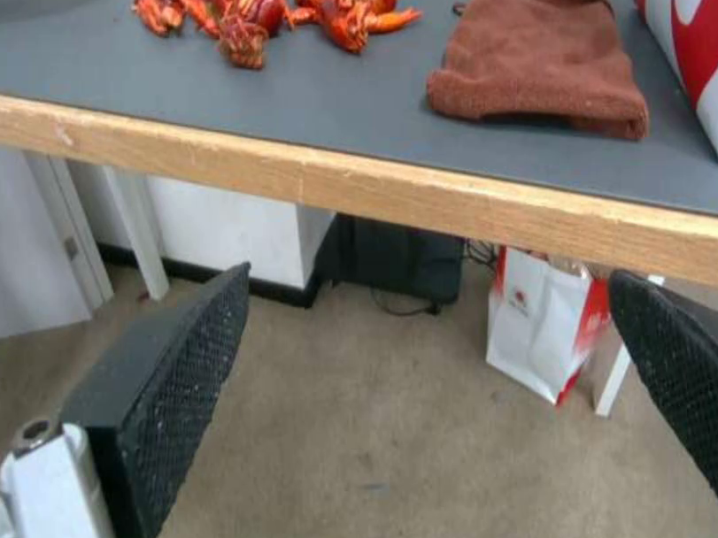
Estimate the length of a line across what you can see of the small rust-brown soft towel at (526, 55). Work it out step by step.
Real span ≈ 12.7 cm
Edges: (447, 46), (631, 68)
Apparent span = √((631 - 447)² + (68 - 46)²) = 185 px
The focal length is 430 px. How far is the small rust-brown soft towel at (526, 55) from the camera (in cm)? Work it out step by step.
Distance = focal length · real span / apparent span = 430 · 12.7 / 185 = 29.5 cm
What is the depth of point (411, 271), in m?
1.30
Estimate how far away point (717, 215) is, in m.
0.21
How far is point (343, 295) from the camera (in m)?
1.37
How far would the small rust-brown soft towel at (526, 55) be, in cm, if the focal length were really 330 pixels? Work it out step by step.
Distance = focal length · real span / apparent span = 330 · 12.7 / 185 = 22.7 cm
